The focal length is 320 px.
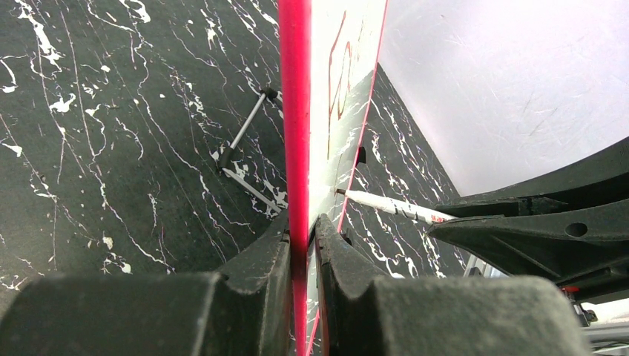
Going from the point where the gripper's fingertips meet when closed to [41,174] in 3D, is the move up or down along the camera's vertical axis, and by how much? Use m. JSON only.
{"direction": "up", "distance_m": 0.022}

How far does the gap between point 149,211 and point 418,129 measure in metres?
0.616

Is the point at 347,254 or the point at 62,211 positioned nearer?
the point at 347,254

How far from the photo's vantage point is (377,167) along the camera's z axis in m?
0.516

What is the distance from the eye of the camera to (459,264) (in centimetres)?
57.2

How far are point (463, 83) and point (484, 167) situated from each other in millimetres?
186

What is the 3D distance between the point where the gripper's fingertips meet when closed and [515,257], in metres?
0.149

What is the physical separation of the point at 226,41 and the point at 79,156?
23.5cm

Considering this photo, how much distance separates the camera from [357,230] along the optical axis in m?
0.412

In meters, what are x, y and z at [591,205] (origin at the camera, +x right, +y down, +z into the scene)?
(0.167, 0.014, 0.187)

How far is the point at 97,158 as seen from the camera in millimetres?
236

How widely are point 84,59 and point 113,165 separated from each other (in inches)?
3.81

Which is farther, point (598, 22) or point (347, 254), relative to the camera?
point (598, 22)

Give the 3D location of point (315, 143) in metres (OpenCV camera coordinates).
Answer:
(0.002, -0.012, 0.098)

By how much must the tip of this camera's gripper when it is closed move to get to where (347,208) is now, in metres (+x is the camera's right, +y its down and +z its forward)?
(0.053, 0.018, 0.268)

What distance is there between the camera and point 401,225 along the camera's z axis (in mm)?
492

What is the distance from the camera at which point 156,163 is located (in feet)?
0.870

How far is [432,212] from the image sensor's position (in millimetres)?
220

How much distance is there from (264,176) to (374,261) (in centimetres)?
18.4

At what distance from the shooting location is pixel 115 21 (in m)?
0.296

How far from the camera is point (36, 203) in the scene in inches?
7.87

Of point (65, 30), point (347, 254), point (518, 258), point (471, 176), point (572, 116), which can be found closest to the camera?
point (347, 254)

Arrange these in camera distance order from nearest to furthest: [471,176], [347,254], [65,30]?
1. [347,254]
2. [65,30]
3. [471,176]

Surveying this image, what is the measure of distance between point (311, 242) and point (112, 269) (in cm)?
16.1

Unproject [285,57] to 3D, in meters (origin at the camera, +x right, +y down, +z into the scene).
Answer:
(-0.005, -0.029, 0.074)

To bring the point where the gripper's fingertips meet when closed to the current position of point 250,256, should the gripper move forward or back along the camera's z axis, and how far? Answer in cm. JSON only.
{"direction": "back", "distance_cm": 5.9}

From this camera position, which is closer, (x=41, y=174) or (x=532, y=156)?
(x=41, y=174)
